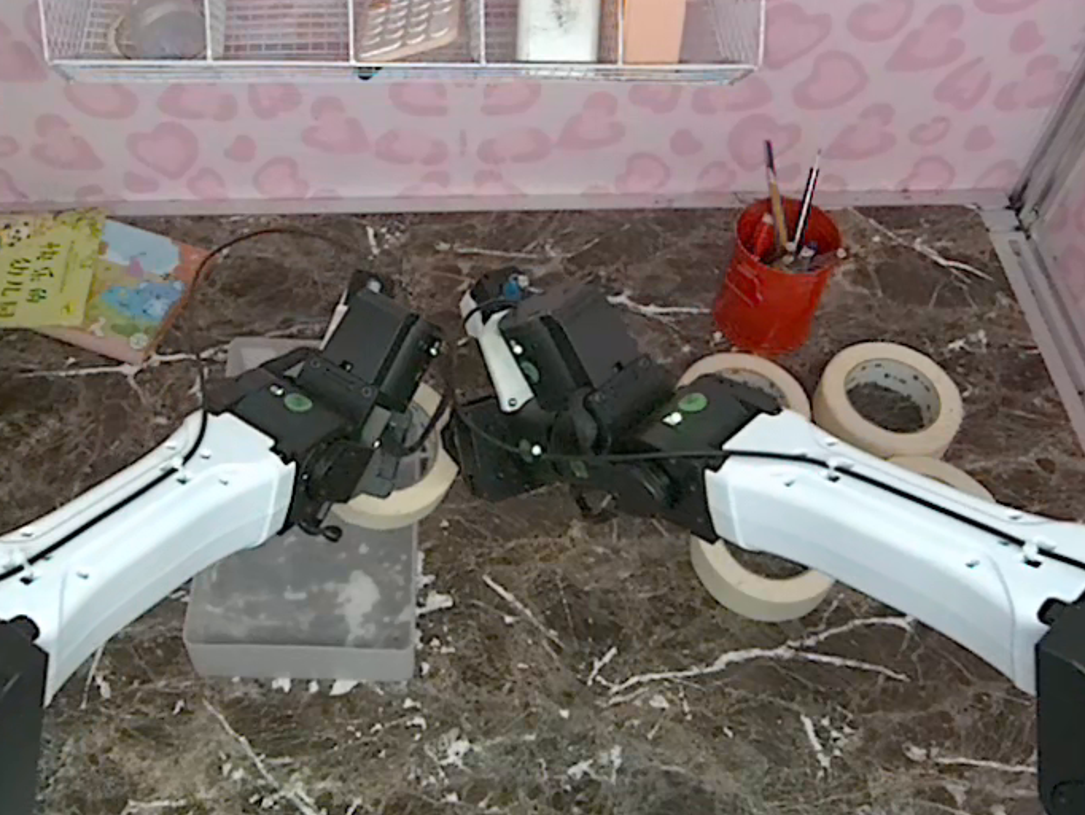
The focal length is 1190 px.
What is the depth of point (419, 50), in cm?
91.6
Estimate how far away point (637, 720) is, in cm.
89.4
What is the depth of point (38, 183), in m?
1.257
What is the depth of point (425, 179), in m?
1.249
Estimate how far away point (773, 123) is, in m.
1.200
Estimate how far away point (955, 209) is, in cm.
123.6
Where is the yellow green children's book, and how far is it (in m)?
(42, 272), 1.180 m
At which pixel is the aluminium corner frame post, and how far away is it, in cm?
(1020, 220), 125.0 cm
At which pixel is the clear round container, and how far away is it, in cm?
(159, 26), 94.4 cm
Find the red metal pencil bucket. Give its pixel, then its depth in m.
(773, 274), 1.036 m
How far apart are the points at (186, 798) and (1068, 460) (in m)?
0.789
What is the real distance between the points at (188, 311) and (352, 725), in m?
0.442
